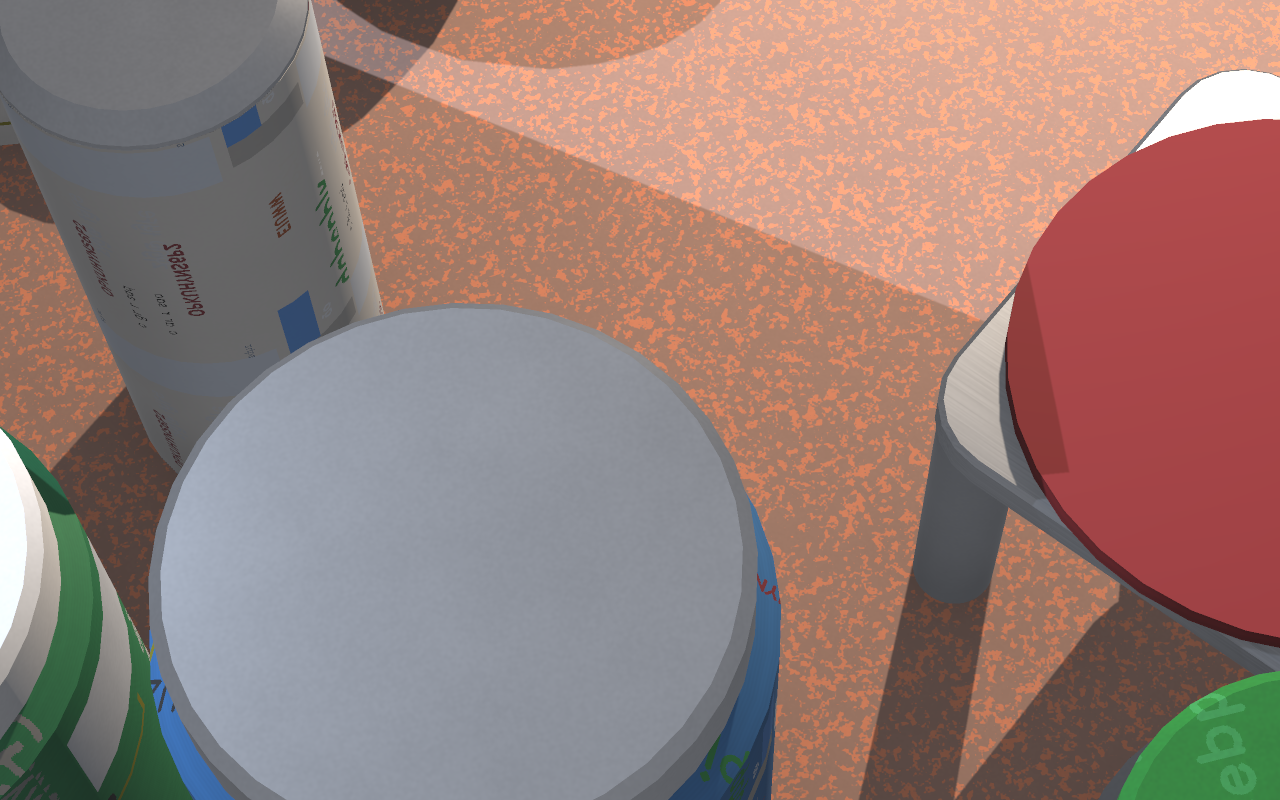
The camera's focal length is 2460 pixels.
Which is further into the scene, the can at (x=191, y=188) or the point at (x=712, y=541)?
Looking at the can at (x=191, y=188) and the point at (x=712, y=541), the one further back is the can at (x=191, y=188).
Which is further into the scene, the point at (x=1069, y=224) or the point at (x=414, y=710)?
Looking at the point at (x=1069, y=224) and the point at (x=414, y=710), the one further back is the point at (x=1069, y=224).
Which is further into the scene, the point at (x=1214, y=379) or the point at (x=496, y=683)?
Looking at the point at (x=1214, y=379) and the point at (x=496, y=683), the one further back is the point at (x=1214, y=379).
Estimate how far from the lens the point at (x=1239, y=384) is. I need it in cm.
The estimated depth of the point at (x=1239, y=384) from the camera is 43 cm.
